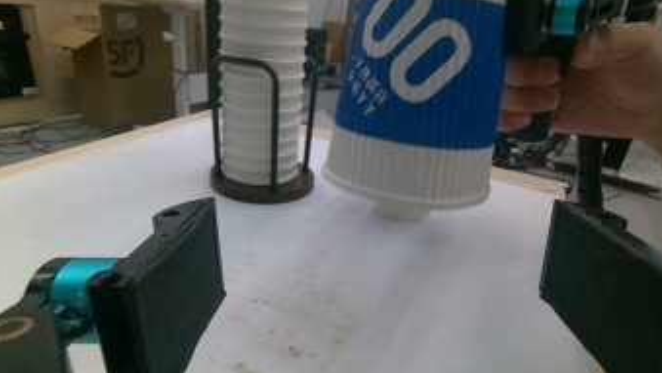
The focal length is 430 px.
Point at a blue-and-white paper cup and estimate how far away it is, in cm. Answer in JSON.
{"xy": [414, 135], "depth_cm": 15.6}
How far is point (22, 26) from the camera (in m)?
2.25
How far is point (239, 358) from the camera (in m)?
0.23
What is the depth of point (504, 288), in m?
0.32
